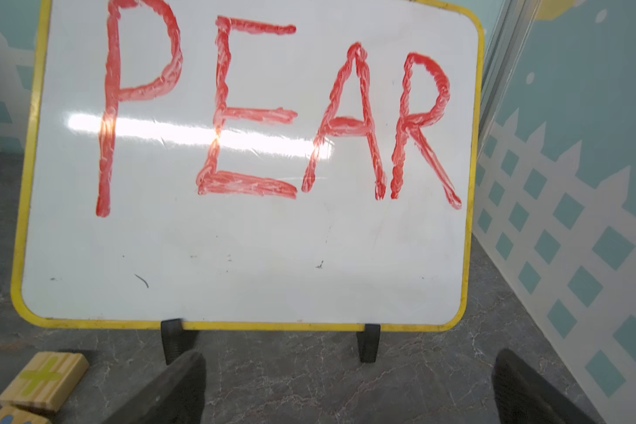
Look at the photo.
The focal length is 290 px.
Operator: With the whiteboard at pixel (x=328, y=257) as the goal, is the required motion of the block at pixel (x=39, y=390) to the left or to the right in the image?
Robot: Right.
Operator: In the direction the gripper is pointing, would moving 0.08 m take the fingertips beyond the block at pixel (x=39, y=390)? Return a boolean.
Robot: True
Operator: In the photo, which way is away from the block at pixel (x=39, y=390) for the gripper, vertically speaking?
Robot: Up.
